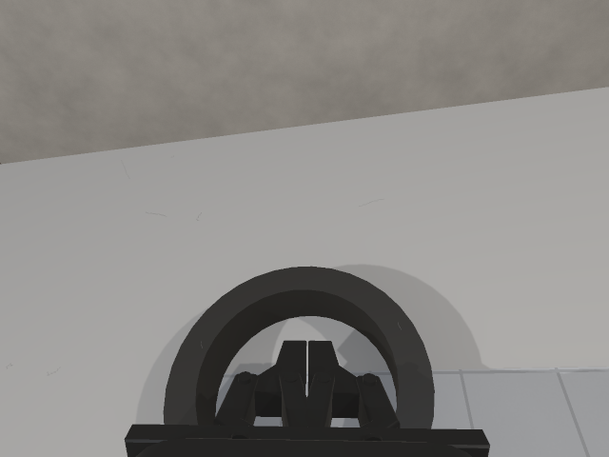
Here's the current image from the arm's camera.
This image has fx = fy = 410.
Is the distance from the camera to pixel (79,72) greater than the distance to pixel (305,173)?
A. Yes B. No
Answer:
A. Yes
Identify the one closer to the camera: pixel (274,240) or pixel (292,276).
A. pixel (274,240) B. pixel (292,276)
Answer:
B. pixel (292,276)
whats closer to the camera pixel (413,200) or pixel (99,208)
A. pixel (413,200) B. pixel (99,208)
Answer:
A. pixel (413,200)
Estimate how far from the lens pixel (520,185) is.
A. 9.0 inches B. 2.4 inches C. 5.8 inches D. 3.8 inches
Answer:
A. 9.0 inches
For the log: distance between pixel (520,185) and pixel (99,208)?
A. 6.4 inches B. 10.3 inches
Answer:
B. 10.3 inches
